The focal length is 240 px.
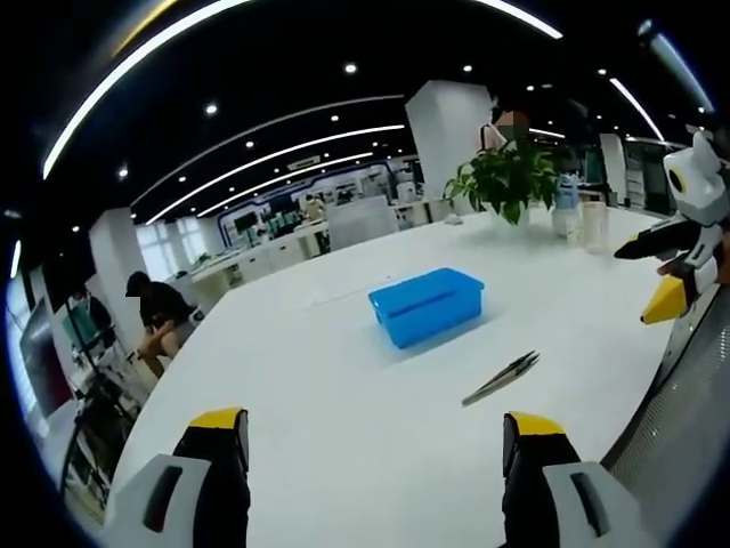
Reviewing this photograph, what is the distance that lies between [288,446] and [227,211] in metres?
5.910

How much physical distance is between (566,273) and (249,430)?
2.164 feet

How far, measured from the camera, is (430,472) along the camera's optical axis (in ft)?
0.568

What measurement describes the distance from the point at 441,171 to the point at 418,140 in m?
0.775

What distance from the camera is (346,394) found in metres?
0.296

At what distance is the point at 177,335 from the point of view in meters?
1.364

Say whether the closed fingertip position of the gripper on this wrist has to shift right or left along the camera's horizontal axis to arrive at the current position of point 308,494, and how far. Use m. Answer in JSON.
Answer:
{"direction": "left", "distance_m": 0.071}

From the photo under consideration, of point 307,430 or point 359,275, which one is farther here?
point 359,275

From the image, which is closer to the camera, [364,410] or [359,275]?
[364,410]

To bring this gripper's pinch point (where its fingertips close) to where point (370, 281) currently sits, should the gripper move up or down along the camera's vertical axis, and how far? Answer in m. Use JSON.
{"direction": "up", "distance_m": 0.096}

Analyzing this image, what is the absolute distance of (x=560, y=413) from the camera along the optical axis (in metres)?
0.173

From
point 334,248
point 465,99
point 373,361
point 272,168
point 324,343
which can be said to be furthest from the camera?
point 272,168

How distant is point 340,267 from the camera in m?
0.847

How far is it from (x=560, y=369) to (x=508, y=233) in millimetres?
649

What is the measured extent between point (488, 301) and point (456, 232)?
0.591 meters

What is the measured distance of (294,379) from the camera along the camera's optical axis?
0.347m

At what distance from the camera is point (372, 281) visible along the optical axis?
2.106ft

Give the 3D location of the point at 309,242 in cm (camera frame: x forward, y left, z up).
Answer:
(318.0, 92.5, 73.0)

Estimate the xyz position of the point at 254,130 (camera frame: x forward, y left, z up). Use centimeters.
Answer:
(280.2, 194.4, 263.2)

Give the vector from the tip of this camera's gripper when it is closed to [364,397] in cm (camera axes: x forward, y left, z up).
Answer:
(16.8, 1.9, -7.1)

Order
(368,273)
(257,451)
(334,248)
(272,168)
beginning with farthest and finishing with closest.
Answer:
(272,168), (334,248), (368,273), (257,451)

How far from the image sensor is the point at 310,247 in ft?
10.510

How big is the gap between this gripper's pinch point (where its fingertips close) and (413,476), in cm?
12.6

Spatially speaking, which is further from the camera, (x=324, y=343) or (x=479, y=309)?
(x=324, y=343)

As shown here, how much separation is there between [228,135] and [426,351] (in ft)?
13.616

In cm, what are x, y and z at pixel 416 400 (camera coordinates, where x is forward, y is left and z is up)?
(26.1, -4.8, -12.3)

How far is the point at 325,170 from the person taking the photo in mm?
4665
